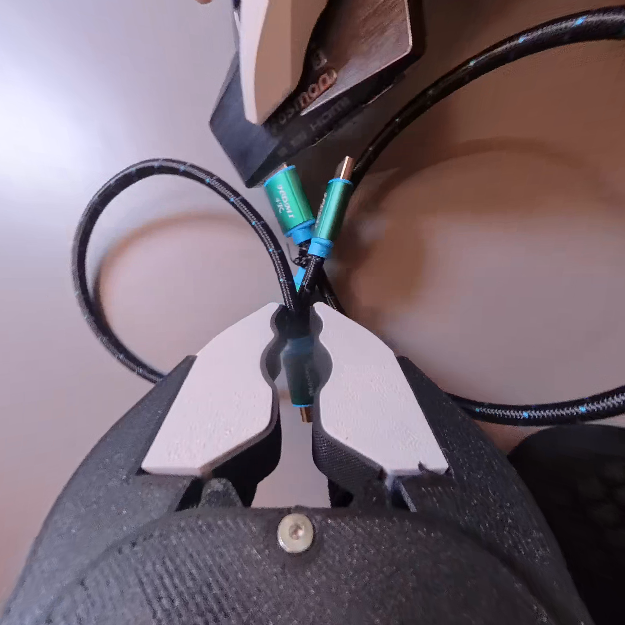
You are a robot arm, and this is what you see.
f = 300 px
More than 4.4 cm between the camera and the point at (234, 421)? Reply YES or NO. YES.
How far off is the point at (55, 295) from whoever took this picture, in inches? 6.7 in.
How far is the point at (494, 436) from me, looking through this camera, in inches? 6.9 in.
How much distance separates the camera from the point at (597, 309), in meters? 0.174 m.
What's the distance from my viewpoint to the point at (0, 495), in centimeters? 17.3 cm.
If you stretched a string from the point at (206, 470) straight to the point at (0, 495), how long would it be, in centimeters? 22.5 cm.
